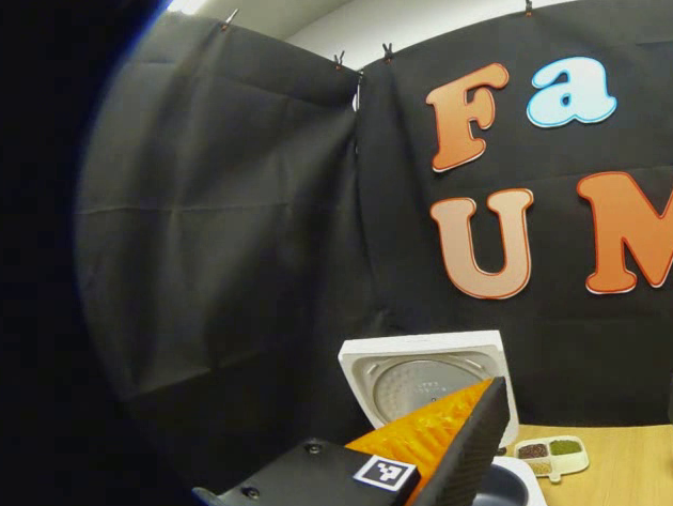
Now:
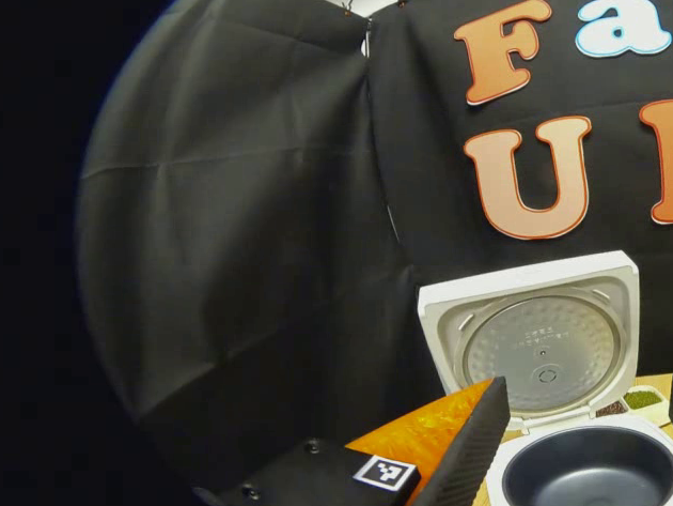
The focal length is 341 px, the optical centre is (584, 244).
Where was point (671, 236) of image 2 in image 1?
[606, 304]
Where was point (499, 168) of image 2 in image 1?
[457, 233]
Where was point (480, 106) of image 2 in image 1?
[443, 173]
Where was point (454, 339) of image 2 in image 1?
[367, 383]
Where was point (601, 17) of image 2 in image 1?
[553, 83]
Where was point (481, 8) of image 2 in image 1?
[451, 70]
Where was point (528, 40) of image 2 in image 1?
[486, 108]
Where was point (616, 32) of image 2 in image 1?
[565, 100]
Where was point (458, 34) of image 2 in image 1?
[429, 99]
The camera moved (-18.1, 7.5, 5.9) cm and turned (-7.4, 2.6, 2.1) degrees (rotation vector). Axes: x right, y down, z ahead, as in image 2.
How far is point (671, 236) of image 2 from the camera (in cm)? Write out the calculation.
Match in image 1: (606, 304)
Lens distortion: too large to triangulate
Estimated depth ≈ 75.6 cm
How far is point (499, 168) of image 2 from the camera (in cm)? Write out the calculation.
Match in image 1: (457, 233)
Lens distortion: too large to triangulate
Estimated depth ≈ 81.5 cm
